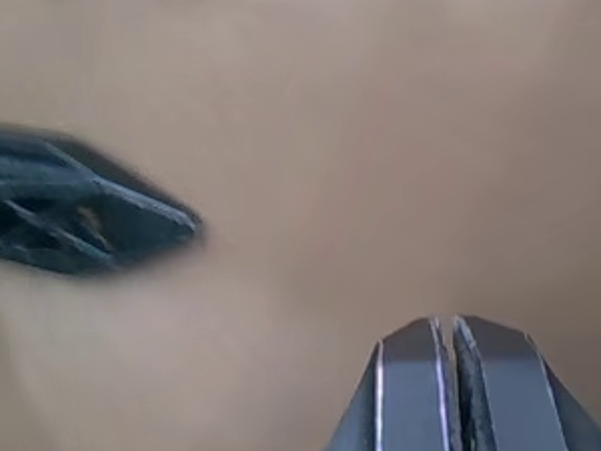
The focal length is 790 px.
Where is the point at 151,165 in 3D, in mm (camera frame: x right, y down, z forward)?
(-23, -9, 130)

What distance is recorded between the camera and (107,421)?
144mm

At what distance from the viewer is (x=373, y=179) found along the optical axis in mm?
108

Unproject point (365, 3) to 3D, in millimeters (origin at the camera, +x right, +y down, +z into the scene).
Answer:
(8, -28, 103)

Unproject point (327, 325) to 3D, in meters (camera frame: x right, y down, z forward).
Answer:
(0.004, 0.015, 0.117)

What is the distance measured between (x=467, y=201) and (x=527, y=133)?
0.038 feet

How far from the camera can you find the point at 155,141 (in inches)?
5.03

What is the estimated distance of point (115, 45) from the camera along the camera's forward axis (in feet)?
0.43

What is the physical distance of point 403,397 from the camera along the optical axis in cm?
7.4

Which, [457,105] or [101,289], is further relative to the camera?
[101,289]

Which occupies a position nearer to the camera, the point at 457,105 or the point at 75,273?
the point at 457,105

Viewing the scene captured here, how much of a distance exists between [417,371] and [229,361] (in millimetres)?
57

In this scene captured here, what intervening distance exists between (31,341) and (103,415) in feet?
0.07

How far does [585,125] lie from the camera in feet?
0.30

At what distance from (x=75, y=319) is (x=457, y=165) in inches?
3.14

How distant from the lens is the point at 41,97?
143 mm

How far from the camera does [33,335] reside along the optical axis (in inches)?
5.97

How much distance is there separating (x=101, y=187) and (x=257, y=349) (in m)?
0.04

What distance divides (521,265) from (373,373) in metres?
0.03

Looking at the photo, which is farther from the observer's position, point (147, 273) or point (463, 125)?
point (147, 273)

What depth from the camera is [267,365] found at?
12.5cm
